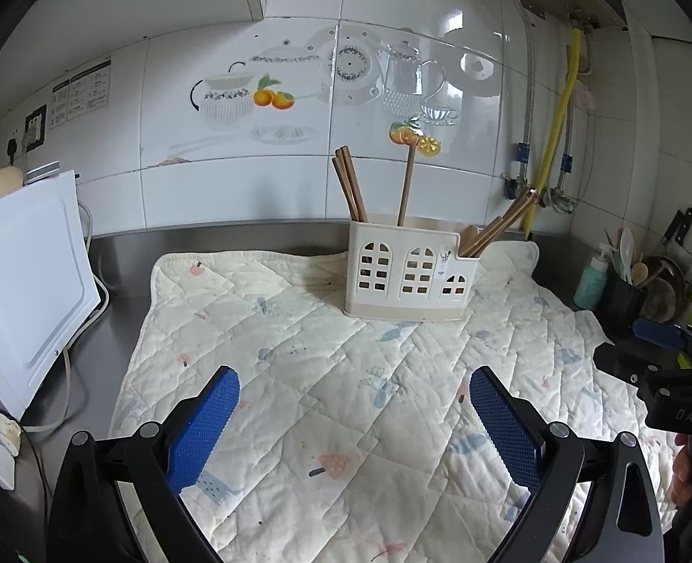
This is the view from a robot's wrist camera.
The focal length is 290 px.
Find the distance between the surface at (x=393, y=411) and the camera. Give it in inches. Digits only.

10.5

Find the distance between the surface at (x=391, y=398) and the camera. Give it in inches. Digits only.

11.2

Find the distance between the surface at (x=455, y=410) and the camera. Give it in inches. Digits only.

10.5

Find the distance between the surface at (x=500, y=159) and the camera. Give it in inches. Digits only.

19.0

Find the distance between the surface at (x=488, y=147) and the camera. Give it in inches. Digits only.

18.5

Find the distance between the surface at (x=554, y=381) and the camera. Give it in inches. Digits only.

11.5

